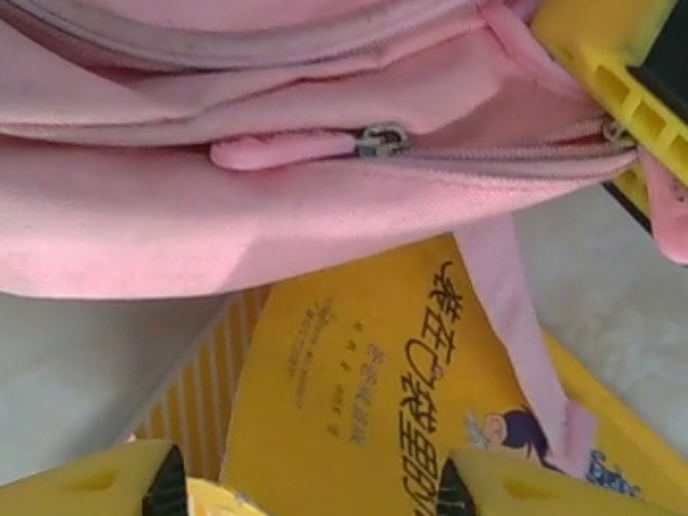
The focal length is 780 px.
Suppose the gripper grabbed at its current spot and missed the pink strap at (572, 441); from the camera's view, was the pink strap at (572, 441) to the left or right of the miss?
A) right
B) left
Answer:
A)
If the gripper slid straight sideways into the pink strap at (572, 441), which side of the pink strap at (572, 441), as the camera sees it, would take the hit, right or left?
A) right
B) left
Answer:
B)
